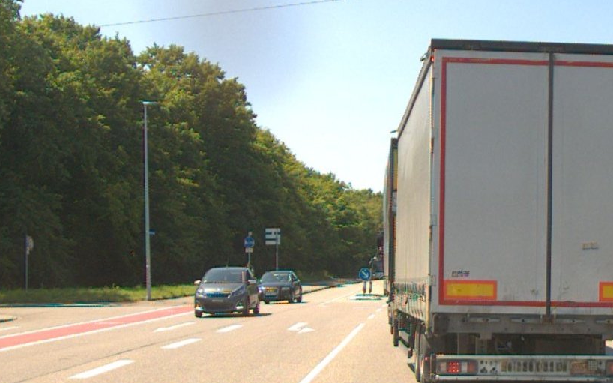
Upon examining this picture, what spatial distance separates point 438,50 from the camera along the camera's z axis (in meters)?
12.2

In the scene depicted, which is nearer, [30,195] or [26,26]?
[30,195]

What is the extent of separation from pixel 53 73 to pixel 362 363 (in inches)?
1976

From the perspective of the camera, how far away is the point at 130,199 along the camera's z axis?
250 feet

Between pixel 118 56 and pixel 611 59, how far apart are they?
6942 centimetres

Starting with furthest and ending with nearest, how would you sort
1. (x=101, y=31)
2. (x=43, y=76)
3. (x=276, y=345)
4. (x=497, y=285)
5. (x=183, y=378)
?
(x=101, y=31)
(x=43, y=76)
(x=276, y=345)
(x=183, y=378)
(x=497, y=285)

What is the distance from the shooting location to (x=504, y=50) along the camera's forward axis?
485 inches

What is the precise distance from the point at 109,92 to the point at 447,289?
2678 inches

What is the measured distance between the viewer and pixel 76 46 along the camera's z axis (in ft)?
258

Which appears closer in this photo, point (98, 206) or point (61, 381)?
point (61, 381)

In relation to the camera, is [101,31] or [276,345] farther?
[101,31]

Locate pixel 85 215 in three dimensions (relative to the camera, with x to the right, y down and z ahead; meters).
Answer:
(-13.23, 1.45, 75.21)

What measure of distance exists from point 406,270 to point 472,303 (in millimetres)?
5081

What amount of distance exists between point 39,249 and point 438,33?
57472mm

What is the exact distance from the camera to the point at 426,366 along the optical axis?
15280mm

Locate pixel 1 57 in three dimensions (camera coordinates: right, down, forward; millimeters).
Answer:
(-15404, -6444, 64245)

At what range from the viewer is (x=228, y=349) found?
21994 millimetres

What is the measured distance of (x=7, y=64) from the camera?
210ft

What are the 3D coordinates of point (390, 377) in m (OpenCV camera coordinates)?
(1.16, 2.46, 16.74)

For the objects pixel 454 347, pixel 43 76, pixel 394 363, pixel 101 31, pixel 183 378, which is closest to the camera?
pixel 454 347

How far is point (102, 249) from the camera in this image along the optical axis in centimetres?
7677

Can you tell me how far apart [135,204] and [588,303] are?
64455 millimetres

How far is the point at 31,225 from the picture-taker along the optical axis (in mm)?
66434
